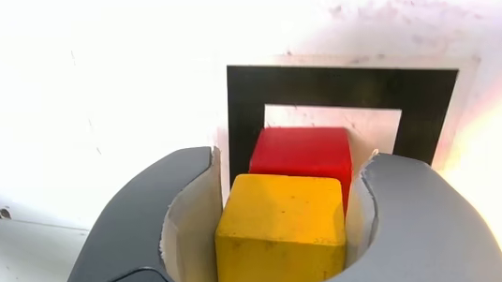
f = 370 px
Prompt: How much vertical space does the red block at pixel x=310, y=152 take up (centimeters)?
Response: 4.5 cm

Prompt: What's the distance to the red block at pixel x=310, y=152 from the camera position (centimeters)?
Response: 15.0 cm

